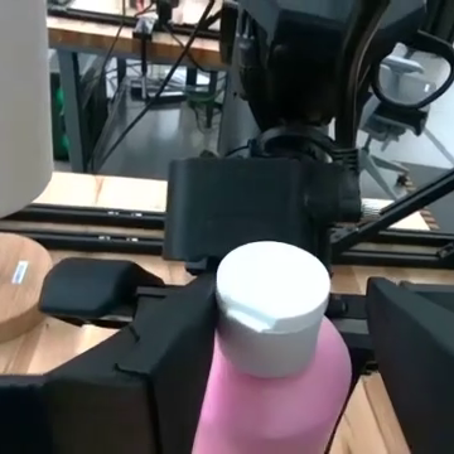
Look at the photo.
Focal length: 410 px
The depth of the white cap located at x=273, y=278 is 0.10 m.
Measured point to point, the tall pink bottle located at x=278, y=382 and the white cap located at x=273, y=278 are 0.03 m apart.
